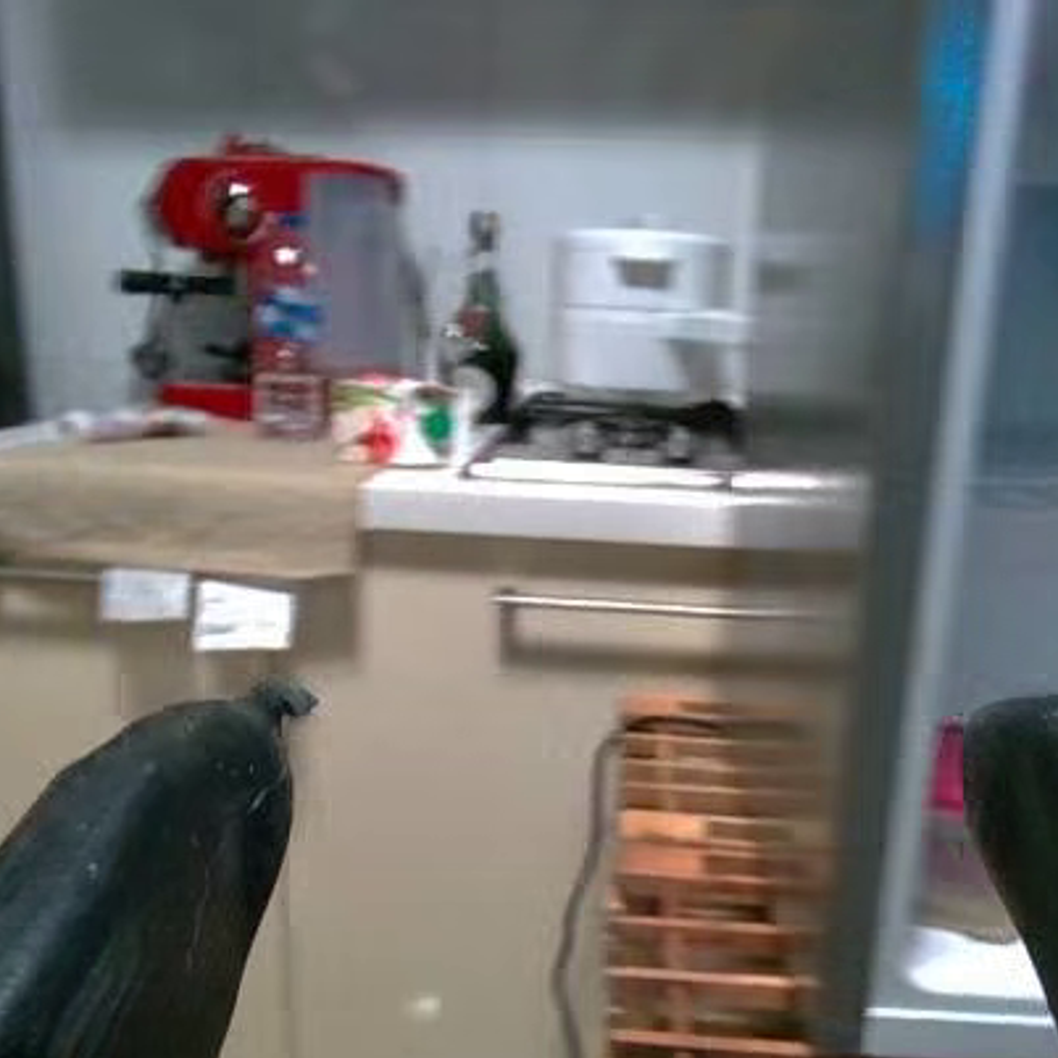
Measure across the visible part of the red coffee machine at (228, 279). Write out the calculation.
True size ≈ 30.1 cm
Edge pixels: (122, 290), (403, 262)
Apparent size = √((403 - 122)² + (290 - 262)²) = 282 px
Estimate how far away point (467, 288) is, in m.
1.185
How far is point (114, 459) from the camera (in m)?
0.838
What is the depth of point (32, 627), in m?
0.852
